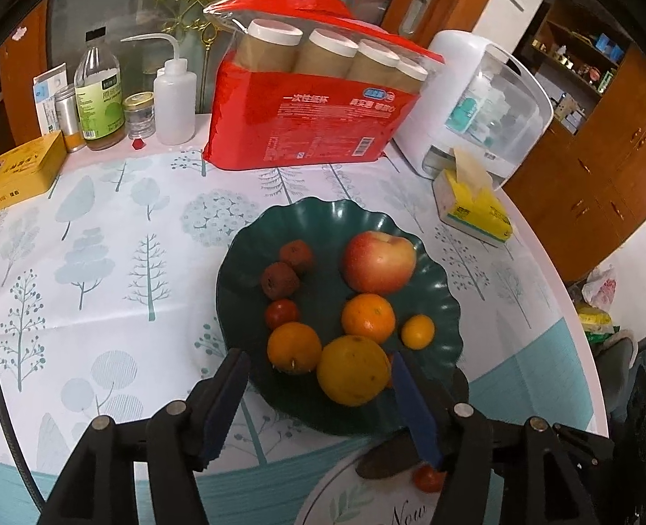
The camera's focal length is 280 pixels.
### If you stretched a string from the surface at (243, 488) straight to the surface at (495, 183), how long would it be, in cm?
Around 64.1 centimetres.

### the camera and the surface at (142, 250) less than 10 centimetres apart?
No.

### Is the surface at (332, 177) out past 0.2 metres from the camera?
Yes.

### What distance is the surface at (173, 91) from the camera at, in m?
Around 0.272 metres.

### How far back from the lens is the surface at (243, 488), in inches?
Around 5.7 inches.

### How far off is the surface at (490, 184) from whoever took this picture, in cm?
Around 41.8 centimetres.

